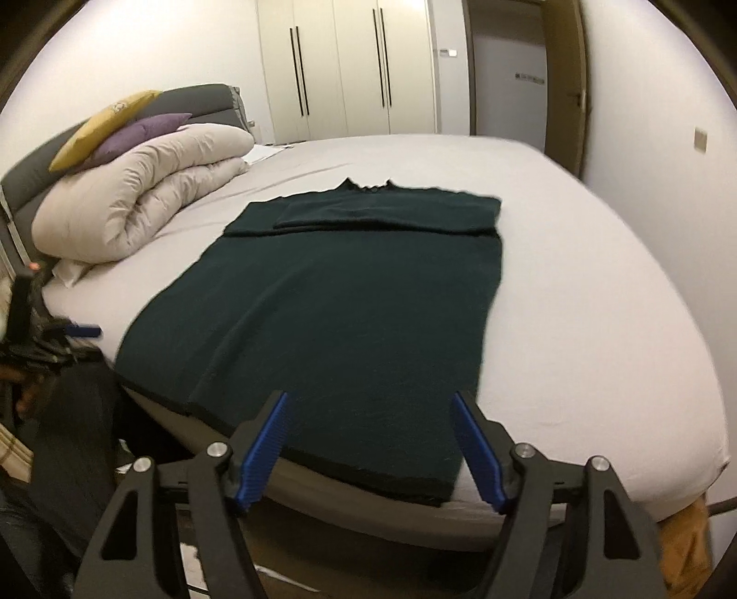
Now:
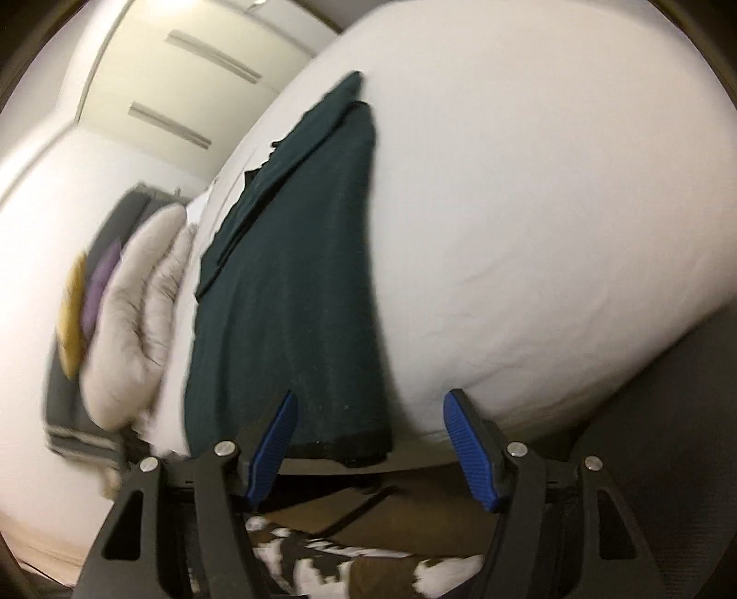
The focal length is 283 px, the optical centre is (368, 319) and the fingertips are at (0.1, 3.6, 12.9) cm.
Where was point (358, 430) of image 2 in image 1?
[427, 475]
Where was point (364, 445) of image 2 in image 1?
[435, 489]
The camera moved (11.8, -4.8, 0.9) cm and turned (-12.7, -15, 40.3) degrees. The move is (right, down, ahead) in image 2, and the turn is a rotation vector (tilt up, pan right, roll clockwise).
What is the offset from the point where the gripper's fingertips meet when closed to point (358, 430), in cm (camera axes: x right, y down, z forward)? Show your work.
Same point in image 1: (427, 475)
Lens distortion: too large to triangulate
Depth by eye ≈ 12.2 cm
Right of the camera ≈ -0.5 cm
Down from the camera ≈ 5.0 cm
From the fingertips = (right, down, depth) - fingertips = (-0.5, 5.0, 12.2) - (0.1, 3.6, 12.9) = (-0.6, 1.4, -0.7) cm
Would closing now pinch that exact spot? maybe
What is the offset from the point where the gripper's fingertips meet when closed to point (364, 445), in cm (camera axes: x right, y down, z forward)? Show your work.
Same point in image 1: (435, 489)
Lens distortion: too large to triangulate
Depth by eye ≈ 11.9 cm
Right of the camera ≈ -0.2 cm
Down from the camera ≈ 5.7 cm
From the fingertips = (right, down, depth) - fingertips = (-0.2, 5.7, 11.9) - (0.1, 3.6, 12.9) = (-0.3, 2.1, -1.0) cm
Would closing now pinch that exact spot? maybe
